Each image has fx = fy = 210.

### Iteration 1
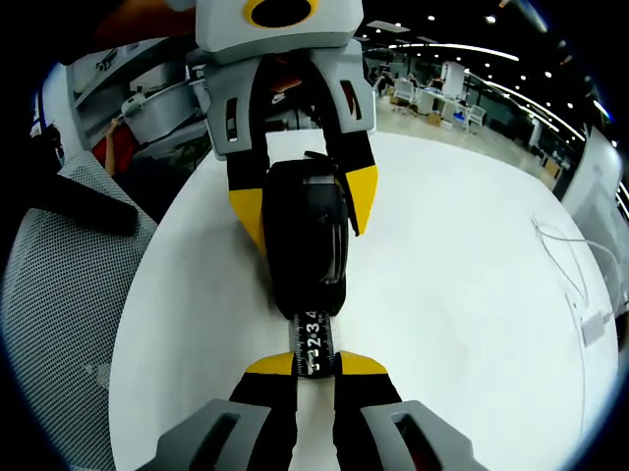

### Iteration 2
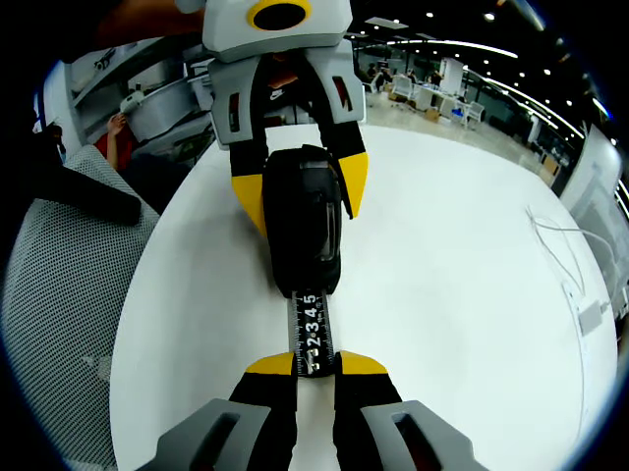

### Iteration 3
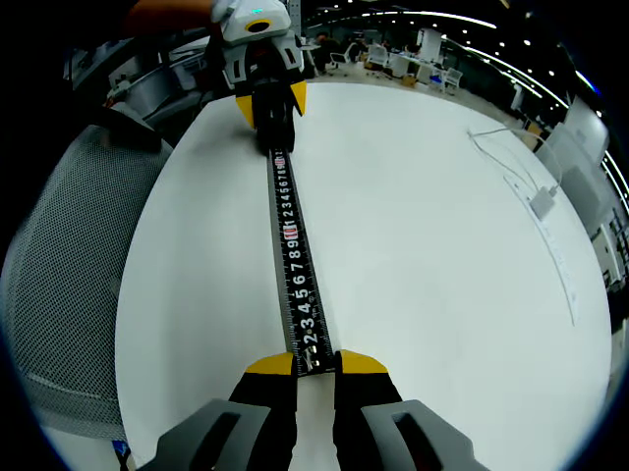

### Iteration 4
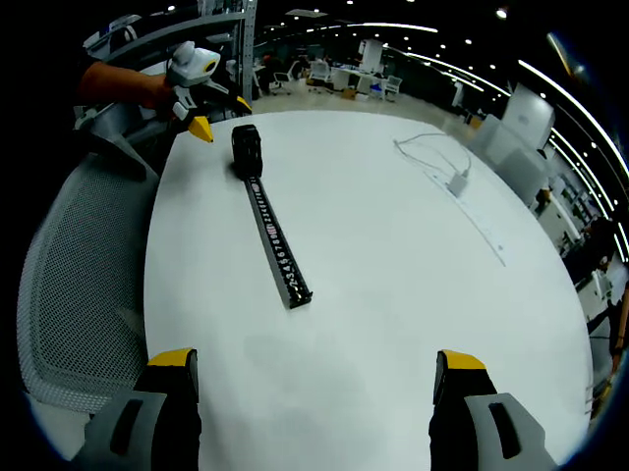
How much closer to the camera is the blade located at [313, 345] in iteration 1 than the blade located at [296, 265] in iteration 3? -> 25 mm
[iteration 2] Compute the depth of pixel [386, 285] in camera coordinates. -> 154 mm
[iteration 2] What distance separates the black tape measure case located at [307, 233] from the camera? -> 117 mm
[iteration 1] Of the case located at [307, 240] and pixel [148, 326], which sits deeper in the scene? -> pixel [148, 326]
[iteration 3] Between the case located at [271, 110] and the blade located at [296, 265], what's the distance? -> 194 mm
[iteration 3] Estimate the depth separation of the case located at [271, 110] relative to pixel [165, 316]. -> 76 mm
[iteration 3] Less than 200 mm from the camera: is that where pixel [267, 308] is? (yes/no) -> yes
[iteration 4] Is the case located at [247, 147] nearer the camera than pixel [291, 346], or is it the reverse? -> pixel [291, 346]
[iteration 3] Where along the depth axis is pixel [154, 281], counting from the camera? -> 145 mm
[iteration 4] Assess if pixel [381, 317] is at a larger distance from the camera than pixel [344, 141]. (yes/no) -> no
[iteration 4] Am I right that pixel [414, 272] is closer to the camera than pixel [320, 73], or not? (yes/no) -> yes
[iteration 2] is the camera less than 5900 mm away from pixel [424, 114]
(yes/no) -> yes
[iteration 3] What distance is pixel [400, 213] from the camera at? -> 178 mm
